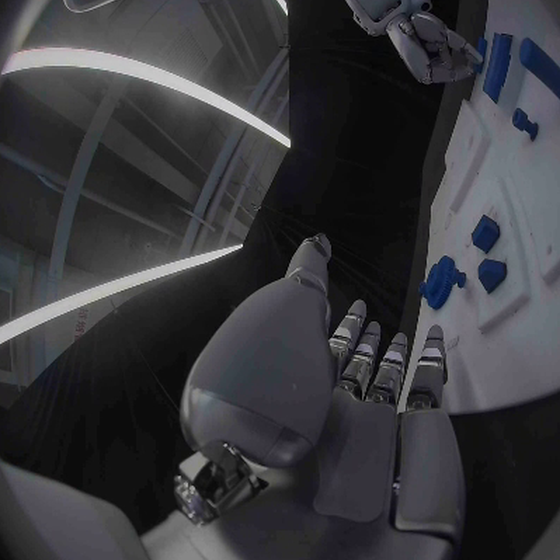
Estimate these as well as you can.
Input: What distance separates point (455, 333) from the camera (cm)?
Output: Point (455, 333) sits about 12 cm away.
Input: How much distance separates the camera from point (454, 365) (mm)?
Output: Its depth is about 108 mm.
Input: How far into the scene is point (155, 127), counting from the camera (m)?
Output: I'd estimate 1.81 m.
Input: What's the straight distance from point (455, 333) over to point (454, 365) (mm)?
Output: Straight line: 26 mm.
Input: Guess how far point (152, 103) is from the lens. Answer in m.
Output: Its depth is about 1.64 m.
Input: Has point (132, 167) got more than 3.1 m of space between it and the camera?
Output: no
